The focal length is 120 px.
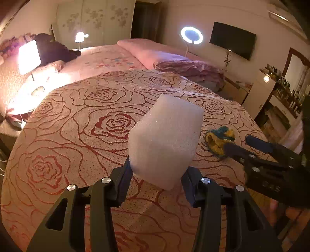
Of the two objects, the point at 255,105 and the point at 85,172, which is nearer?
the point at 85,172

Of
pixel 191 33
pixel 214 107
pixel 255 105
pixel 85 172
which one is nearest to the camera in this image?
pixel 85 172

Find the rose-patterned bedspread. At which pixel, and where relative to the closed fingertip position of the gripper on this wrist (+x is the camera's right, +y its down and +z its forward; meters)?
(77, 136), offset (-0.112, -0.025, 0.018)

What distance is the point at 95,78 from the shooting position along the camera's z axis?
0.315m

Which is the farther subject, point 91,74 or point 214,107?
point 91,74

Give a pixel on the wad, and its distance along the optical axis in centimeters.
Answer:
(218, 140), 15.6 centimeters

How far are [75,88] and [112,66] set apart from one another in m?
0.644

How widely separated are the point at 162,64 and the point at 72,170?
0.740 m

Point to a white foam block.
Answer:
(164, 140)

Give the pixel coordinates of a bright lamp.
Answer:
(29,56)

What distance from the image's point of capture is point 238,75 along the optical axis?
61.37 inches

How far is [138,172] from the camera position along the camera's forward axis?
0.100m

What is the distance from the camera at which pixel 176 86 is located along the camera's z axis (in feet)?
1.190

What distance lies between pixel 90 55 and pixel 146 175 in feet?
5.010

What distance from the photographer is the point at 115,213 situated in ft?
0.309

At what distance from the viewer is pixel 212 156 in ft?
0.547

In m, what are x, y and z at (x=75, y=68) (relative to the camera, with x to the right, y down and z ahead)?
(-0.647, -0.491, 0.725)

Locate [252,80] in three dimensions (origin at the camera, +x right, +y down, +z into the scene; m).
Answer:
(1.601, -0.787, 1.355)

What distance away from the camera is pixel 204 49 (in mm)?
1992

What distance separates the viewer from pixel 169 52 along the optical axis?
34.03 inches

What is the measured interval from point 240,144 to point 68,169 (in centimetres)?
29.4
